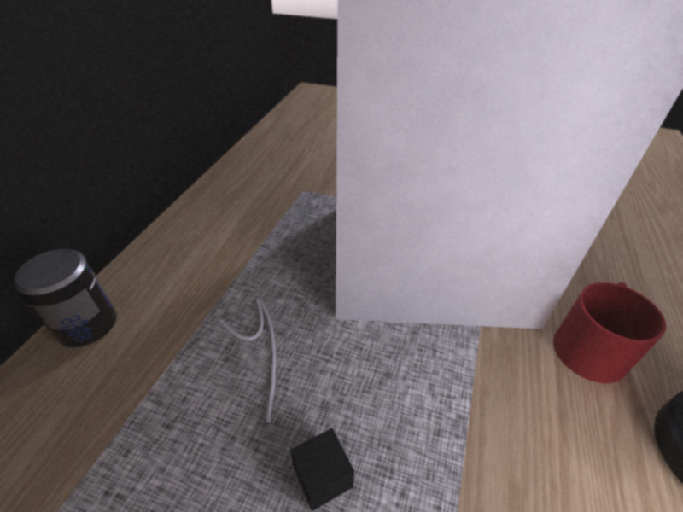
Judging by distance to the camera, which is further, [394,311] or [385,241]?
[394,311]

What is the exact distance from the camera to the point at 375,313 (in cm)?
54.0

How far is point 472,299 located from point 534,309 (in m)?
0.09

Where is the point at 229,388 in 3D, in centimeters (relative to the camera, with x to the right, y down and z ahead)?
(-13.3, 15.7, 47.5)

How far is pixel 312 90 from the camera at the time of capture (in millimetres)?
1165

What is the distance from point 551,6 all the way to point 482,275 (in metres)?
0.28

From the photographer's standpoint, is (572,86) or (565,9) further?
(572,86)

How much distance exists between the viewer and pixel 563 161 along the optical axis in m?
0.38

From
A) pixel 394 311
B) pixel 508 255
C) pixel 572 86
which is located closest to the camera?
pixel 572 86

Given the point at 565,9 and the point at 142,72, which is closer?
the point at 565,9

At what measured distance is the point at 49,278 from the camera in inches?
17.79

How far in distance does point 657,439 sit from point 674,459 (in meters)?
0.03

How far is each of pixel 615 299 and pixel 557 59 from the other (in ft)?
1.08

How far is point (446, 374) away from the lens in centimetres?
49.3

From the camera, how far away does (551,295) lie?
50.0 centimetres

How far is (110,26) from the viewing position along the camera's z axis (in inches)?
24.81

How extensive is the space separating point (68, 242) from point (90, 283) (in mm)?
212

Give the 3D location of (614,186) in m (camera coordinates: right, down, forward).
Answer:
(0.266, -0.068, 0.391)

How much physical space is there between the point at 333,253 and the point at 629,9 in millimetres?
458

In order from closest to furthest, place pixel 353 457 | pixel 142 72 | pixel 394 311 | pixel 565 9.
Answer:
pixel 565 9, pixel 353 457, pixel 394 311, pixel 142 72

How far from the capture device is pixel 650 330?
1.542 feet

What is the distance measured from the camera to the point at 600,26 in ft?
0.98

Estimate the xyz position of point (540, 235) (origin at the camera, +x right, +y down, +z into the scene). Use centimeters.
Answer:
(21.7, -2.2, 43.7)
